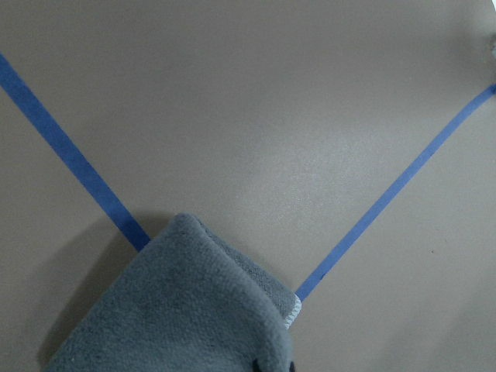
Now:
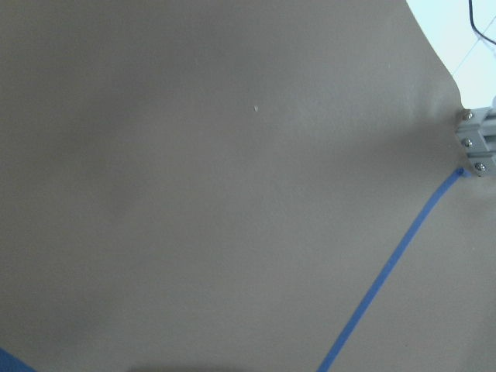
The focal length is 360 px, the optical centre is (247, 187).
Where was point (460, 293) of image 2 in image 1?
[453, 176]
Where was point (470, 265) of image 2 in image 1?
[469, 154]
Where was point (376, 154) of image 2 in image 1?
out of view
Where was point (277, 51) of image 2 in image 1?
out of view
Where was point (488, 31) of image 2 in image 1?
out of view
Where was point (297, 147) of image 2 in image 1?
out of view
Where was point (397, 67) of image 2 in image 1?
out of view
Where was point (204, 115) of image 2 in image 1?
out of view
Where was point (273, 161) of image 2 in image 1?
out of view
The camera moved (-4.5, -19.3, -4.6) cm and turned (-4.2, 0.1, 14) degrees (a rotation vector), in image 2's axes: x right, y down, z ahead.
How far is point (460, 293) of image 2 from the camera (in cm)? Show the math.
Match in image 1: (453, 176)
Lens distortion: small
Corrected for the turn = (453, 176) rotated by (4.2, -0.1, -14) degrees = (442, 100)
Disparity in y = 100 - 293 = -193 px
Pixels from centre = 100 - 187 = -87 px
Depth = (focal length * move down - pixels from centre * move ahead) / disparity = (360 * (-19.3) - (-87) * (-4.6)) / (-193) = (-6948 - 400.2) / (-193) = -7348.2 / (-193) = 38.1 cm
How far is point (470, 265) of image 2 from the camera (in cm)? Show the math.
Match in image 1: (469, 154)
Lens distortion: small
Corrected for the turn = (469, 154) rotated by (4.2, -0.1, -14) degrees = (453, 74)
Disparity in y = 74 - 265 = -191 px
Pixels from centre = 74 - 187 = -113 px
Depth = (focal length * move down - pixels from centre * move ahead) / disparity = (360 * (-19.3) - (-113) * (-4.6)) / (-191) = (-6948 - 519.8) / (-191) = -7467.8 / (-191) = 39.1 cm
